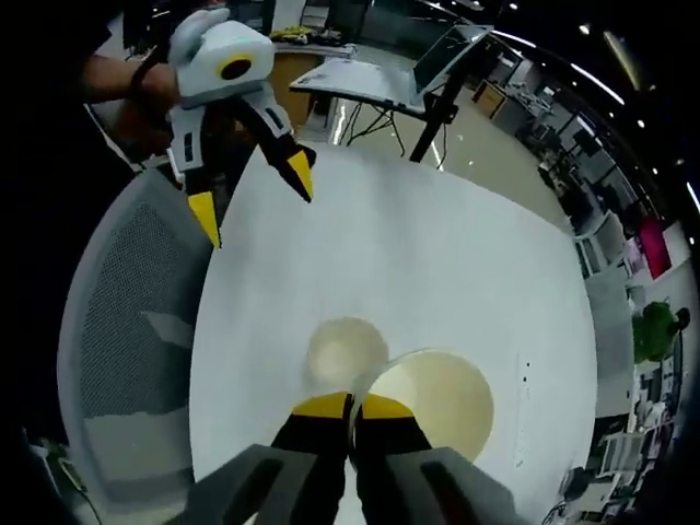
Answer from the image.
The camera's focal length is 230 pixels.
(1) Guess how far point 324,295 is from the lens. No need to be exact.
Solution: Around 33 centimetres.
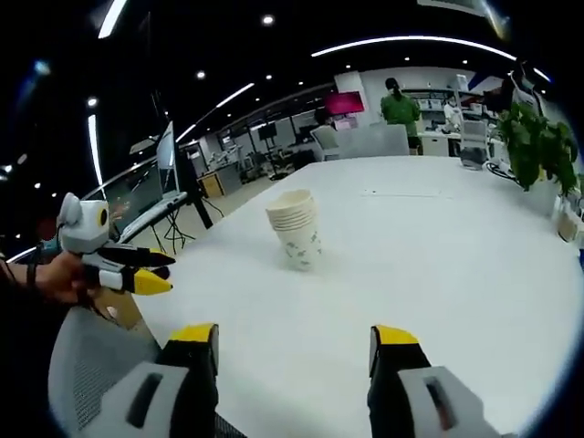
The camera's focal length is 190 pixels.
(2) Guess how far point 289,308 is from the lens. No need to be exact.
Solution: Around 25 centimetres.
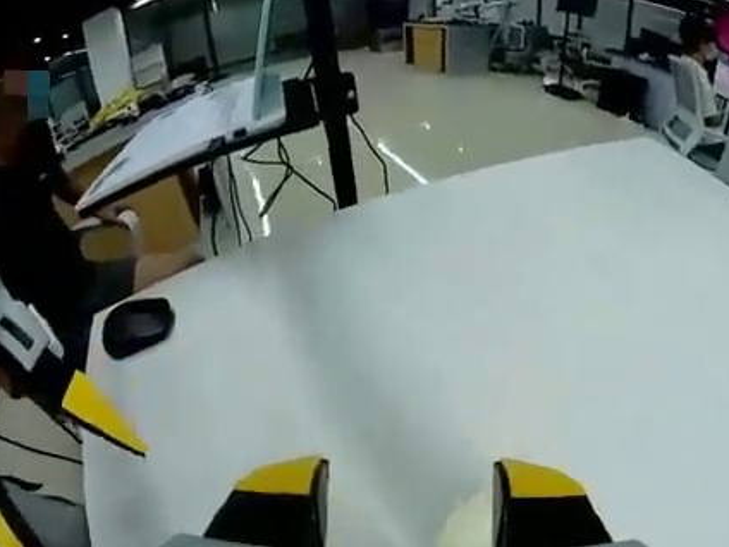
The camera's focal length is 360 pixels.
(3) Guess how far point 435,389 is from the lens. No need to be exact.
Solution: Around 28 centimetres.
